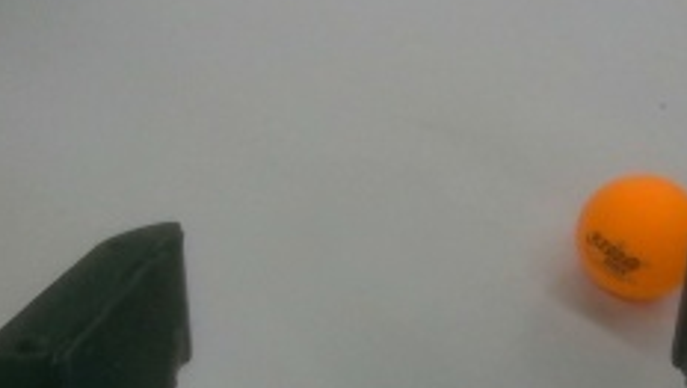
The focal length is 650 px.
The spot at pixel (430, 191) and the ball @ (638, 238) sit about 3.4 inches from each other.
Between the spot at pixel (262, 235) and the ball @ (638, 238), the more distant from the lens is the spot at pixel (262, 235).
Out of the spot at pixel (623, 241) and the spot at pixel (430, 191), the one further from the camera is the spot at pixel (430, 191).
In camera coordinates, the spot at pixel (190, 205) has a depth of 10.2 inches.
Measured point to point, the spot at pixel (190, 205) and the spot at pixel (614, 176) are 6.7 inches apart.
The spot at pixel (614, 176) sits 10.1 inches from the camera.
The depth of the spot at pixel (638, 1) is 13.6 inches.
